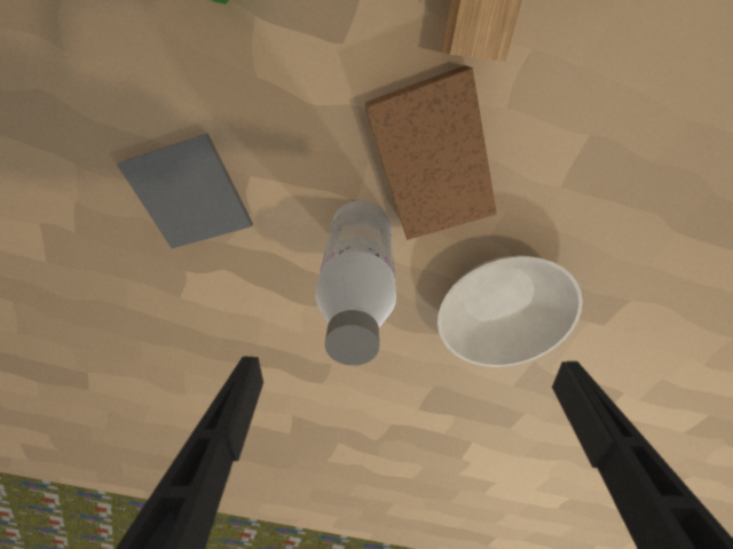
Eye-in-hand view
Prompt: From where the camera is, is the bowl seen at [510, 311] the more distant one compared to the box seen at [434, 152]?
Response: yes

Prompt: Please report the distance between the lens and the block seen at [481, 28]. I need it in cm.
Response: The camera is 21.8 cm from the block seen at [481, 28].

Prompt: how far apart the bottle seen at [356, 281] and the bowl seen at [510, 311]
I need it in cm.
Response: The distance is about 21.3 cm.

Prompt: What's the distance to the bottle seen at [356, 281] from the camera position? I need it in cm.
Response: Around 22.0 cm.

Prompt: How far into the scene is the spot at [310, 88], counting from the camera? I need it in cm.
Response: Close to 26.9 cm.

Prompt: Report the depth value at the spot at [93, 93]. I need it in cm.
Response: About 27.4 cm from the camera.

